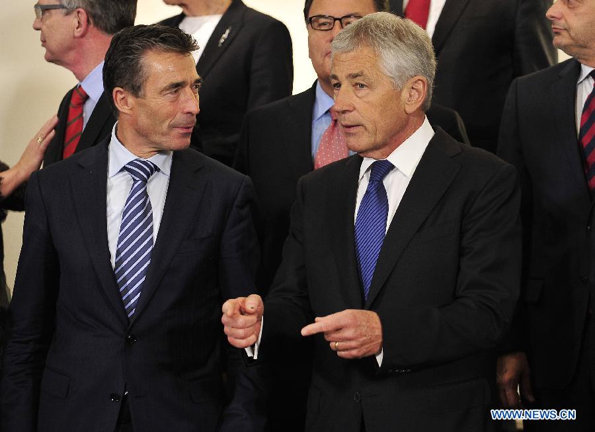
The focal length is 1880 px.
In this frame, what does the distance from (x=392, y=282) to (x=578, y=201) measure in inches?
47.8

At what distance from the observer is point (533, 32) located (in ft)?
23.9

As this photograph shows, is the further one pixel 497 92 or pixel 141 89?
pixel 497 92

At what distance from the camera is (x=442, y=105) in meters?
7.40

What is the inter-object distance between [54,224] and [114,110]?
1.97ft

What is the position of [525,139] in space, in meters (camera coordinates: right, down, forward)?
(0.76, -0.26, 6.28)

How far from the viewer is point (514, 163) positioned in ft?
20.9

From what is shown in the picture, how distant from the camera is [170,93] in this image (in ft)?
19.6

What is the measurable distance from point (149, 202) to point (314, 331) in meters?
1.39

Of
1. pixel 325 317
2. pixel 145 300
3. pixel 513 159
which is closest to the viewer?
pixel 325 317

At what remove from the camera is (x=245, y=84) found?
792 centimetres

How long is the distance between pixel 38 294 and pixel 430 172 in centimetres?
136

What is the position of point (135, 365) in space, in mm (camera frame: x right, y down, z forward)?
(-463, 428, 5391)

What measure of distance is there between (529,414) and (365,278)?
1.27m

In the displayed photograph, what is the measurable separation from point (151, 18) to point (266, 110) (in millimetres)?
3446

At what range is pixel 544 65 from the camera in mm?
7305

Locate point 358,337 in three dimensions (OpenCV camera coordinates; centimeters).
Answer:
(15, 29, 450)

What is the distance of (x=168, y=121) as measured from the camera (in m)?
5.89

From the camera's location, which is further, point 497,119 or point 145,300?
point 497,119

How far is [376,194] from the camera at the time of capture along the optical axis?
5.23 meters

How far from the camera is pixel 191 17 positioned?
27.3 feet

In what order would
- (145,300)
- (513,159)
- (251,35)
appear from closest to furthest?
(145,300) → (513,159) → (251,35)

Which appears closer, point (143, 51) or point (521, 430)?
point (143, 51)
